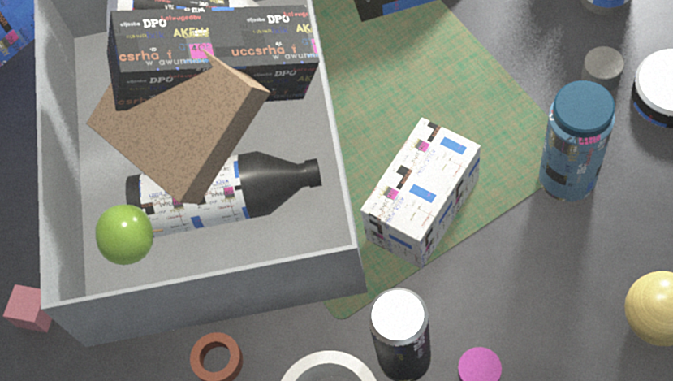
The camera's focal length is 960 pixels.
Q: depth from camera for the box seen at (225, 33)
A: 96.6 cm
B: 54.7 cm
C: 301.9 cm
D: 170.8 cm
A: A
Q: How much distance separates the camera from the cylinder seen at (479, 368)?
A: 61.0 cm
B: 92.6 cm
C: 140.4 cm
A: B
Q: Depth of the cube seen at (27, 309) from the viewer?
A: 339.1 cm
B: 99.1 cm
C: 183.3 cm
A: B
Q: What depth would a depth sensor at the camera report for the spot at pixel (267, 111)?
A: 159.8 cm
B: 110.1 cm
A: B
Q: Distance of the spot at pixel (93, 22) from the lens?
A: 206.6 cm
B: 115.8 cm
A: B
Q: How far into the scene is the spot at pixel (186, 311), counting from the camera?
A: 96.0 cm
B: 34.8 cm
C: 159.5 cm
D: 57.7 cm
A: A
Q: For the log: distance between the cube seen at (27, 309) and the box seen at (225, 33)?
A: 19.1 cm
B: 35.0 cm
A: B
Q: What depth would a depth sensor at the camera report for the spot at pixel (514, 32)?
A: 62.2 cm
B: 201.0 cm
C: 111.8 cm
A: C
